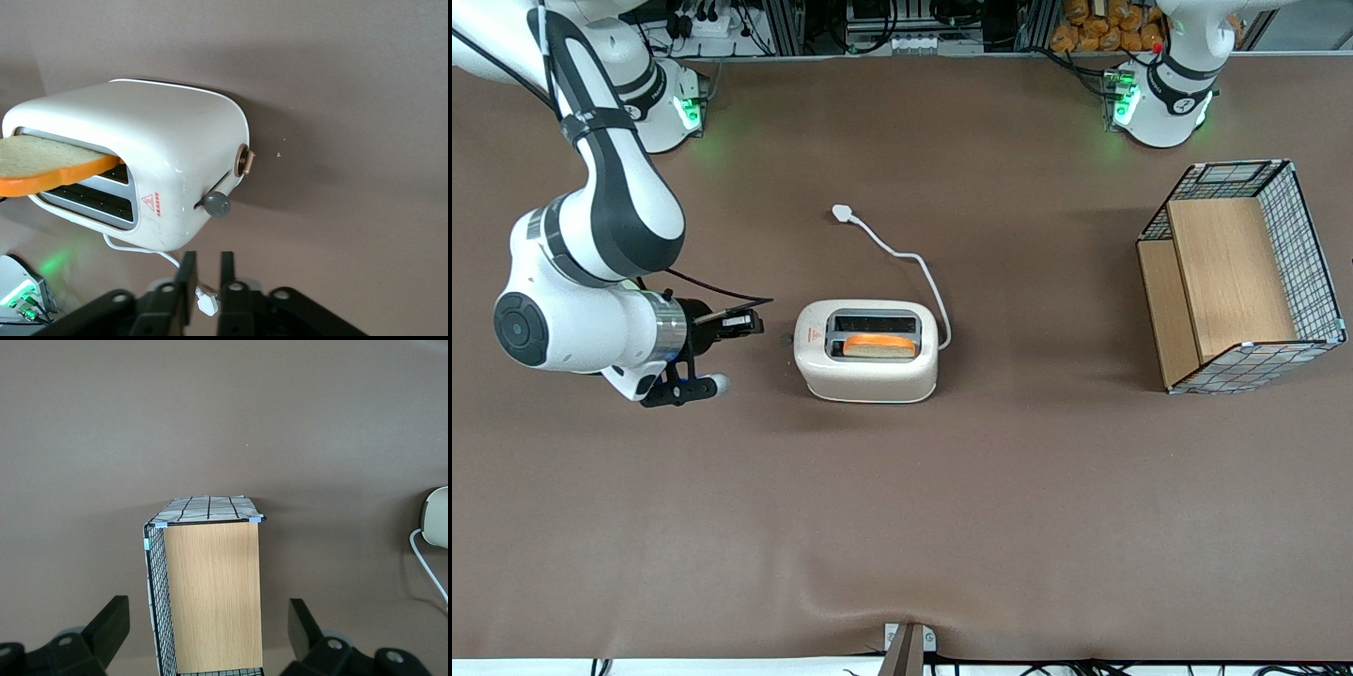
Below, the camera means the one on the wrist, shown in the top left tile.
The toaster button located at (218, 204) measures two centimetres across.
